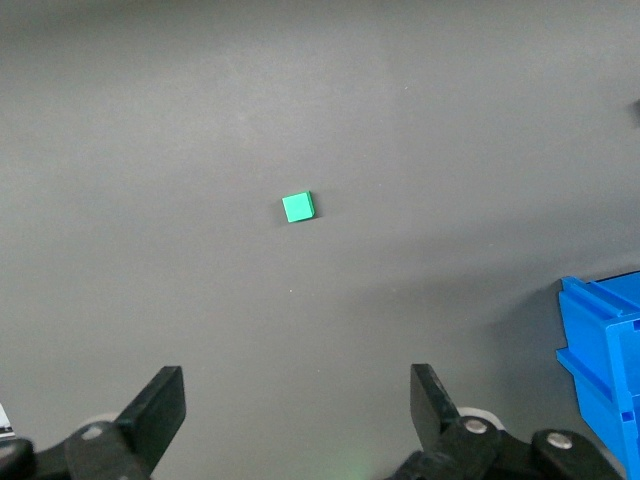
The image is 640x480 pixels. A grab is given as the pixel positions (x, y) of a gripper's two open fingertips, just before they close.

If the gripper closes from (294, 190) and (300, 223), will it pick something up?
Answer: Yes

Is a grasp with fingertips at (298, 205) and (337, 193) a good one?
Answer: No

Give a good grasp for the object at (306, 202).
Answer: [[280, 211], [319, 201]]

